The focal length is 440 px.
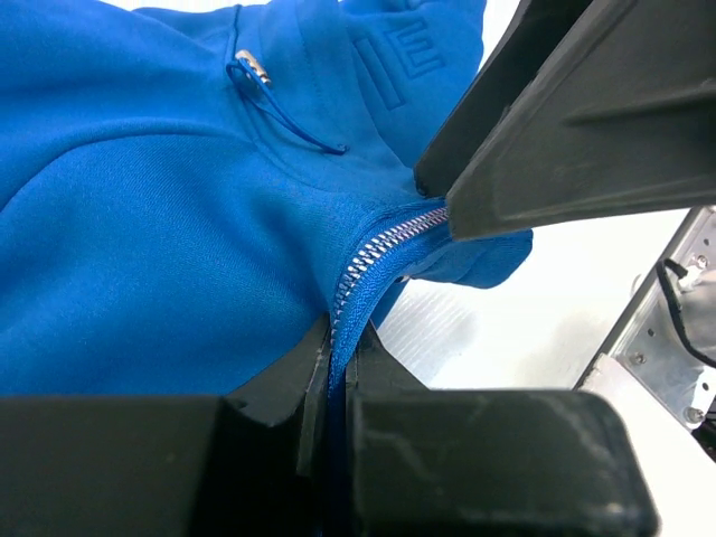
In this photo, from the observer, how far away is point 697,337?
338 mm

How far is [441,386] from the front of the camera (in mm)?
298

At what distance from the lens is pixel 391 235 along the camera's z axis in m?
0.122

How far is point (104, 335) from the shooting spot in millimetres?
169

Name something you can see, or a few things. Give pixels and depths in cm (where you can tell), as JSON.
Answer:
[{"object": "tone-on-tone embossed emblem", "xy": [408, 55]}, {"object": "royal-blue soft fleece jacket", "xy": [169, 224], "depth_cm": 18.4}]

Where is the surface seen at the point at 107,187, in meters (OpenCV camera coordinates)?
(-0.106, -0.037, 0.182)

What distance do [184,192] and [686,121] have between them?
177mm

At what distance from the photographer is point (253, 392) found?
0.081 meters

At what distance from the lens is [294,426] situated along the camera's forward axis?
2.72 inches

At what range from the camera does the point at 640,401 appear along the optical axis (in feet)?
1.095

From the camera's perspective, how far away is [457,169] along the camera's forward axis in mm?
163

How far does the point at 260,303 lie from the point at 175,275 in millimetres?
36

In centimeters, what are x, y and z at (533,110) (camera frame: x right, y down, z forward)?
(3.8, -3.6, 9.5)

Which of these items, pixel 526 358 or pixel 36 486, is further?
pixel 526 358

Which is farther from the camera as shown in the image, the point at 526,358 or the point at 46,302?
the point at 526,358

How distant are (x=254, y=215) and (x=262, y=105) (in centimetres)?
6.5

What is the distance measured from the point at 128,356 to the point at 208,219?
0.065 meters
